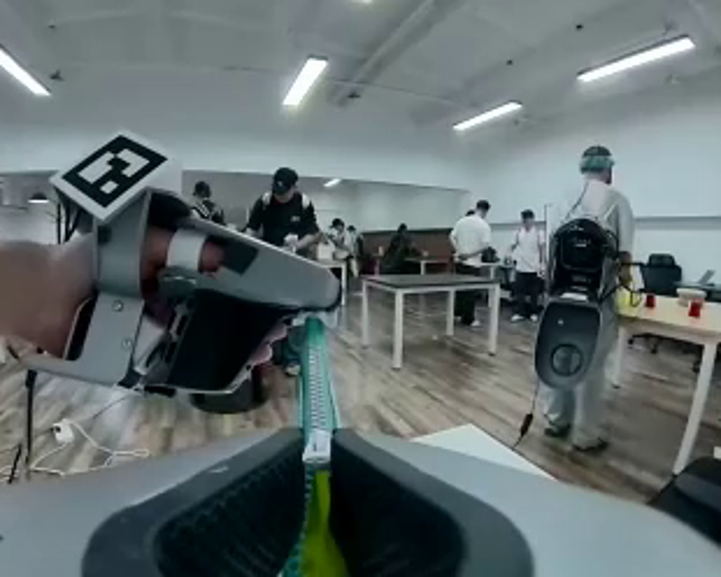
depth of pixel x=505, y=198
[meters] 6.19 m, roughly.
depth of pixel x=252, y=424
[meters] 2.20 m, roughly.
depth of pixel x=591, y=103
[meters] 4.43 m, roughly.
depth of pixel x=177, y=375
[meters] 0.21 m, roughly.
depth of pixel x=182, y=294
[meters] 0.20 m, roughly.
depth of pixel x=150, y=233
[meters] 0.18 m, roughly.
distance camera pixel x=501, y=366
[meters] Around 3.32 m.
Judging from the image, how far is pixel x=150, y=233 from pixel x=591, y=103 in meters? Roughly 6.22 m in a straight line.
